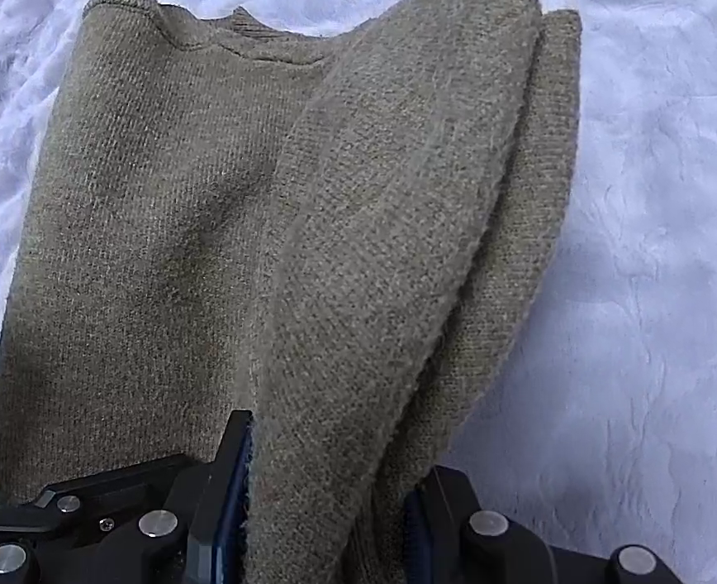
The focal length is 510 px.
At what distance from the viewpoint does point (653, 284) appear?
18.3 centimetres

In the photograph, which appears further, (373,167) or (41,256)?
(41,256)

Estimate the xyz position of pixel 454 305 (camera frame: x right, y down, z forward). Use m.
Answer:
(0.017, 0.002, 0.087)

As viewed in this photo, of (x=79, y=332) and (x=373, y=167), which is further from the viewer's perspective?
(x=79, y=332)

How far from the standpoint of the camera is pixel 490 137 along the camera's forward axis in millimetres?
80

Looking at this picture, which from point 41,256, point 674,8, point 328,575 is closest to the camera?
point 328,575

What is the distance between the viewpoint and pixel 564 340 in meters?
0.191

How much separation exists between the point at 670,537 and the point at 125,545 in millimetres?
196

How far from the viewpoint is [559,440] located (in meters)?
0.184

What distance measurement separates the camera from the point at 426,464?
91 millimetres

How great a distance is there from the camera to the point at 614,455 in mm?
176

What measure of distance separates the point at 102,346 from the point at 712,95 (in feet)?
0.893

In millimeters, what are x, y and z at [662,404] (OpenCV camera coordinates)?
(122, 44, 173)

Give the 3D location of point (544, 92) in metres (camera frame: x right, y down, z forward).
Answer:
(0.035, -0.037, 0.085)

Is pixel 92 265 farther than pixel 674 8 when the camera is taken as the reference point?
No

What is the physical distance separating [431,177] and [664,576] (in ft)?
0.248

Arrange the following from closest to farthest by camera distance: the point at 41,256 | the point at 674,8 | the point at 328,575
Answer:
the point at 328,575 → the point at 41,256 → the point at 674,8

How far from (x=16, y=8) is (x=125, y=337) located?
0.533 meters

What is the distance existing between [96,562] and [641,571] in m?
0.084

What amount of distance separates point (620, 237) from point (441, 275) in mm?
149

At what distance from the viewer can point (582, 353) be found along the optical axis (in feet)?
0.616

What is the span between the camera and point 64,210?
140 millimetres

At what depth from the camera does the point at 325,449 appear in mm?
78
